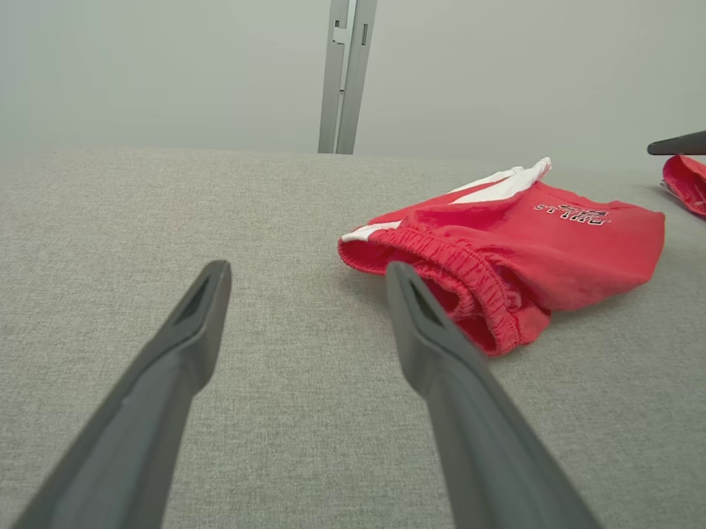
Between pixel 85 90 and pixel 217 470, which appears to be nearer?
pixel 217 470

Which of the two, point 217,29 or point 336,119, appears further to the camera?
point 336,119

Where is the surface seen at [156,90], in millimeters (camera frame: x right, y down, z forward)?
(-376, -337, 691)

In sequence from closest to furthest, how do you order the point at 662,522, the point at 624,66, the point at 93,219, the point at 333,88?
1. the point at 662,522
2. the point at 93,219
3. the point at 333,88
4. the point at 624,66

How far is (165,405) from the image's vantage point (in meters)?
0.064

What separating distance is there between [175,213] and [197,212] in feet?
0.065

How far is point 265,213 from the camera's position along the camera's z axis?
0.349 metres

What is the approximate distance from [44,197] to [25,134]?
1.785ft

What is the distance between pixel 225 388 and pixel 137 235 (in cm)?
16.5

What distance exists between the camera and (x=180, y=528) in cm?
16.6

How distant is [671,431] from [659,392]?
2.5 cm

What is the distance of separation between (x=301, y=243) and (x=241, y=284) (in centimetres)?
6.8

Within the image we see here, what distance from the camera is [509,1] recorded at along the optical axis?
0.727 meters

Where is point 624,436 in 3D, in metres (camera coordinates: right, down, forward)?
(0.154, 0.098, 0.242)

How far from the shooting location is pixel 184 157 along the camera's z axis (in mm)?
446

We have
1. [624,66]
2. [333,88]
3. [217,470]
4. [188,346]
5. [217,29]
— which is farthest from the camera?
[624,66]

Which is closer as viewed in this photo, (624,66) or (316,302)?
(316,302)

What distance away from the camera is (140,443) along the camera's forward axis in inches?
2.24

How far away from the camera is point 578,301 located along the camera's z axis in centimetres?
27.8

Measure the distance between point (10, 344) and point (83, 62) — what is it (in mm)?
670

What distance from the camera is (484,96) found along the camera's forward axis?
82.6cm

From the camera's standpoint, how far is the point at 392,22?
710 millimetres

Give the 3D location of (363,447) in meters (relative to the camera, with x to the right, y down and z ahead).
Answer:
(0.005, 0.095, 0.207)
